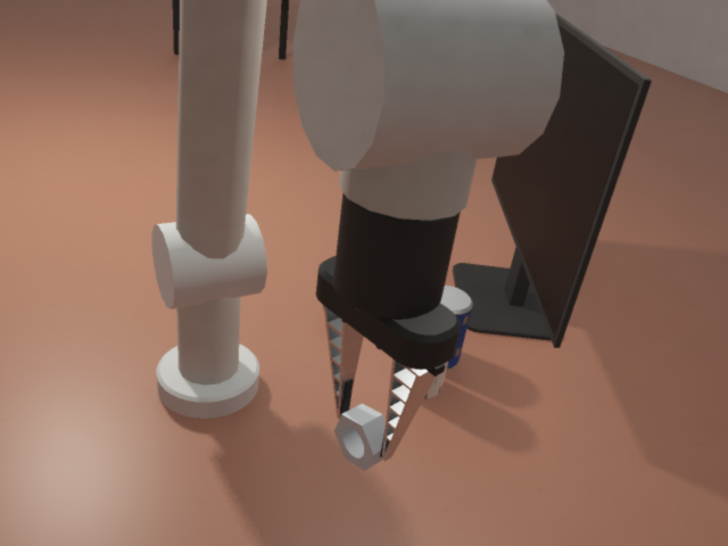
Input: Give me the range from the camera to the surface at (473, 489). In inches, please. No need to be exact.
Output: ~30 inches
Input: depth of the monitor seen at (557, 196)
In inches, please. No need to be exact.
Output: ~35 inches
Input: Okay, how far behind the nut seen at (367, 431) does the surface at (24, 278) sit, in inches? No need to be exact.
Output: ~23 inches
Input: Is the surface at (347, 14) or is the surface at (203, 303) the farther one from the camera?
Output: the surface at (203, 303)
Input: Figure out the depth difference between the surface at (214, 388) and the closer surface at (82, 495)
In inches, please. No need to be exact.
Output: ~5 inches
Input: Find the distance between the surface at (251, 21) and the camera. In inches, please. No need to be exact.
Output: ~23 inches
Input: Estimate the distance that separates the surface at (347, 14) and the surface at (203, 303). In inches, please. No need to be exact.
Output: ~21 inches
